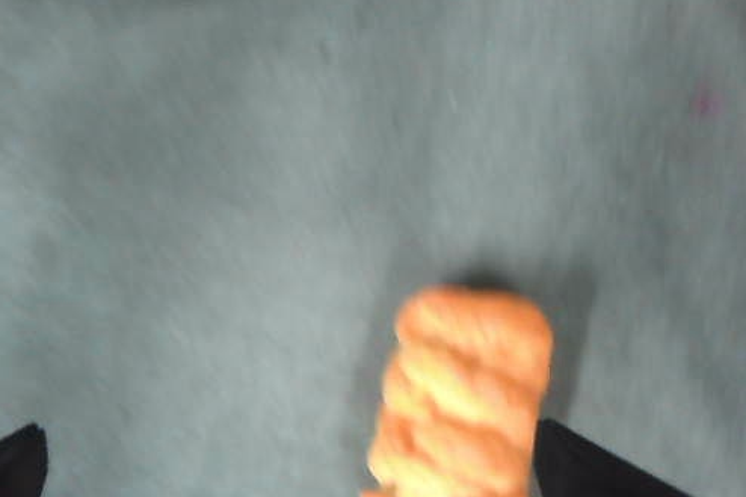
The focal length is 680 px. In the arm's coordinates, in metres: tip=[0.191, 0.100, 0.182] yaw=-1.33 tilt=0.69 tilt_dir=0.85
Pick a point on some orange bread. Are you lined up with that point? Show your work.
Orange bread: pixel (458, 438)
Spot straight below the gripper: (443, 428)
Offset right in the picture ≈ 0.004 m
Offset up in the picture ≈ -0.003 m
Picture right, in the arm's axes = (cos(yaw), sin(yaw)) = (cos(-1.33), sin(-1.33)) = (0.238, -0.971)
Picture up, in the arm's axes = (-sin(yaw), cos(yaw)) = (0.971, 0.238)
Move = offset right * picture right + offset up * picture up = 0.004 * (0.238, -0.971) + (-0.003) * (0.971, 0.238) = (-0.002, -0.005) m
Target = tip + move = (0.191, 0.100) + (-0.002, -0.005) = (0.189, 0.095) m
Distance to move = sqrt((-0.002)^2 + (-0.005)^2) = 0.005 m
Lined up (within 0.02 m)? 0.005 < 0.02, so yes
